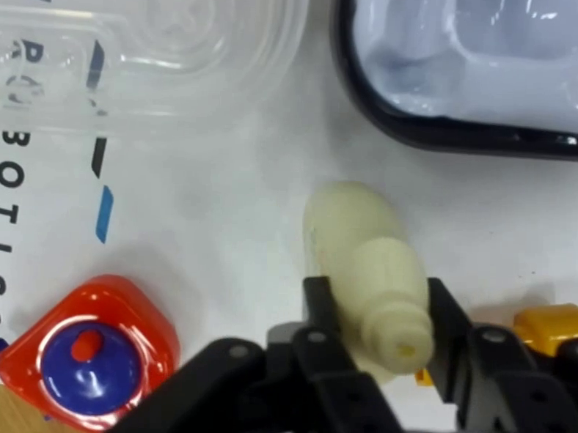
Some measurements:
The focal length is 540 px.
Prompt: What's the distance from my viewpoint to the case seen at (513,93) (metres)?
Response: 0.153 metres

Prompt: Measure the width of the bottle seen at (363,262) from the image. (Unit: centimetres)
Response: 2.7 centimetres

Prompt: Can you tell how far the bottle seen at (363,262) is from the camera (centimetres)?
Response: 15.3 centimetres

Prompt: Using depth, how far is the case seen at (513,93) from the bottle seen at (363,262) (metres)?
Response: 0.064 metres

